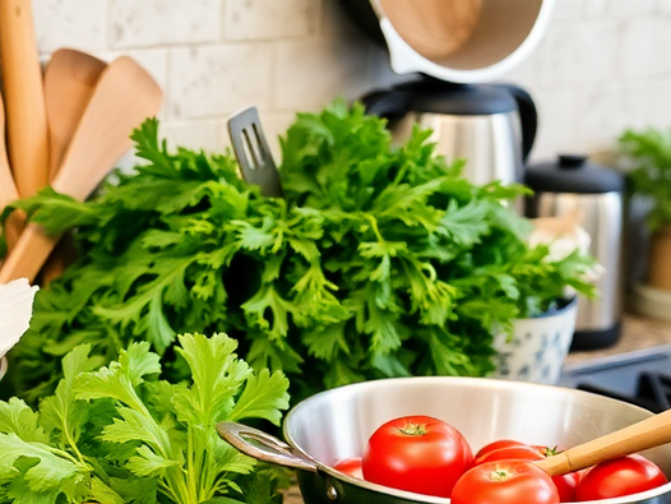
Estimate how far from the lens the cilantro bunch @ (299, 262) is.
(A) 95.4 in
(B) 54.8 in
B
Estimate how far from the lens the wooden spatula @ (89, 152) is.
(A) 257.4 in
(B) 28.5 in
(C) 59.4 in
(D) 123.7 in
C
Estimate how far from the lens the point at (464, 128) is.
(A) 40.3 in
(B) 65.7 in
B
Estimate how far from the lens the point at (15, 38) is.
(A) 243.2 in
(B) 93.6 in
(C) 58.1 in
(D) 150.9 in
C
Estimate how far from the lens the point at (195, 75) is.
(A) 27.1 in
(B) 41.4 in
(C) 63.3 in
C
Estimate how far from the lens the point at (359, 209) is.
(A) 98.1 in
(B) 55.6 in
B
